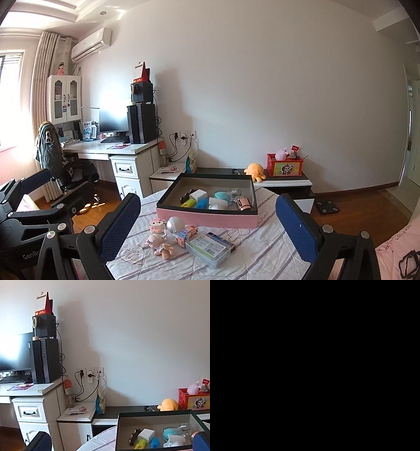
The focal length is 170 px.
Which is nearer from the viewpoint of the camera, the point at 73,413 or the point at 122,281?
the point at 73,413

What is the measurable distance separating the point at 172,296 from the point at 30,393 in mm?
1509

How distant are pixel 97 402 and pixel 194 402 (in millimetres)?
866

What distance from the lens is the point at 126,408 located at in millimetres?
1566

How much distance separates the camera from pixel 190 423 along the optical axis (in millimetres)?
551

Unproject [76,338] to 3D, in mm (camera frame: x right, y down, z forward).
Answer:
(-274, -266, 1623)

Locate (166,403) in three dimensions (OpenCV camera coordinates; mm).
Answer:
(508, 306, 1320)

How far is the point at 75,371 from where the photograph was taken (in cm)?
165.8

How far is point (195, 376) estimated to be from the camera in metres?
1.518

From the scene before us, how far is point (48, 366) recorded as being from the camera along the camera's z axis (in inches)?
53.20

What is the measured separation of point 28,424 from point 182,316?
1.670 m

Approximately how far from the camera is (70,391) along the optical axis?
1.565 metres

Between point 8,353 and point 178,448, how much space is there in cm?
172.3

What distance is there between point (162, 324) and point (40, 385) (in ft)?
3.981

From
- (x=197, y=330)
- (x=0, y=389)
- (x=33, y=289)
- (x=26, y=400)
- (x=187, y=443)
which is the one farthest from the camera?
(x=33, y=289)

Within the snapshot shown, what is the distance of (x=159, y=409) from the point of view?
140.1 cm

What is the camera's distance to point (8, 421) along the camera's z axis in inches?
75.32

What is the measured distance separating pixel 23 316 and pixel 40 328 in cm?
53.2

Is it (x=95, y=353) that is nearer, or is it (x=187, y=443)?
(x=187, y=443)

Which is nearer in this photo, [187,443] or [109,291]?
[187,443]

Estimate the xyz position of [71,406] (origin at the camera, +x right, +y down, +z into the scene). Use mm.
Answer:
(-320, 375, 1559)

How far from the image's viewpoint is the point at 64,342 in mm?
1642

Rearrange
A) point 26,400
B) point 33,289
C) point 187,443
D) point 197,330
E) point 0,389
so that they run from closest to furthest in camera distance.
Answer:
point 187,443
point 26,400
point 0,389
point 197,330
point 33,289
